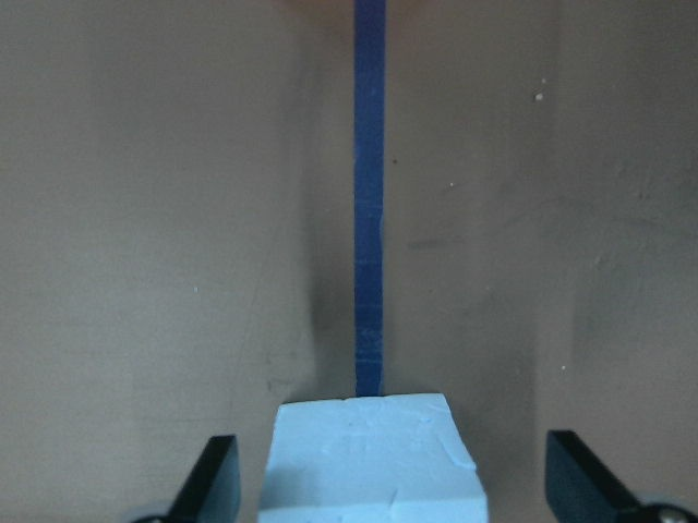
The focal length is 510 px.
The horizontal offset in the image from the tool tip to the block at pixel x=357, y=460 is 10 mm left.
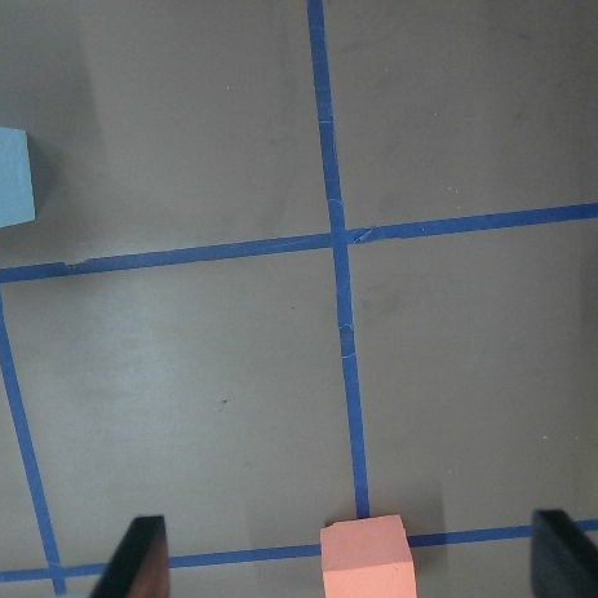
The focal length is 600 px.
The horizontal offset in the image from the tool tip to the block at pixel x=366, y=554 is 32 mm right.
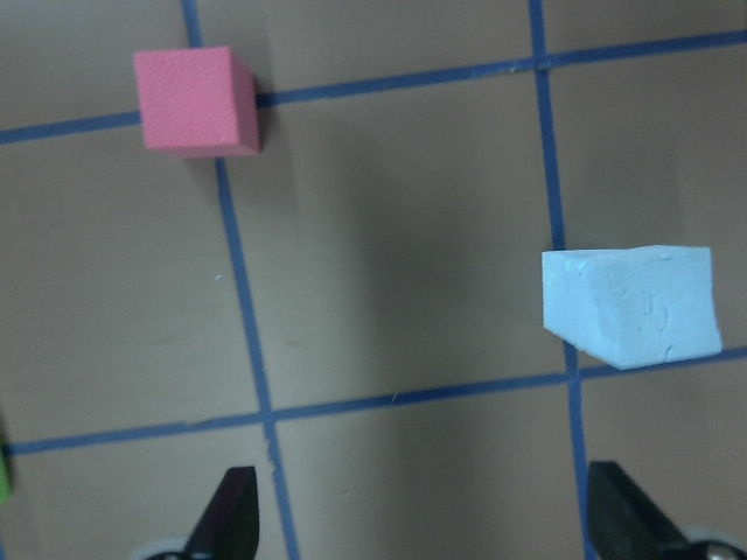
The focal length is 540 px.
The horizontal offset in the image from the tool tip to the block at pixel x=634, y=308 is 130 mm right.
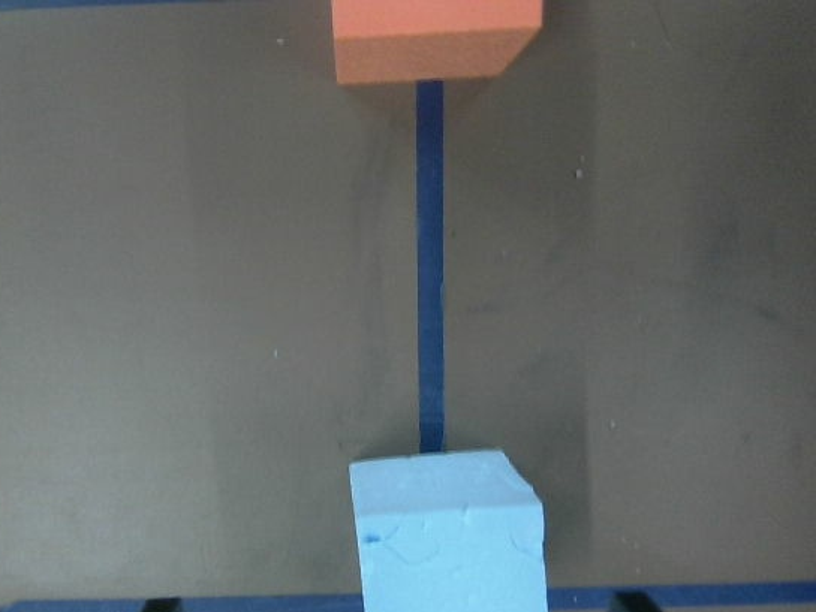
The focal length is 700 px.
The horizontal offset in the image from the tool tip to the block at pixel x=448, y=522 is 22 mm right.
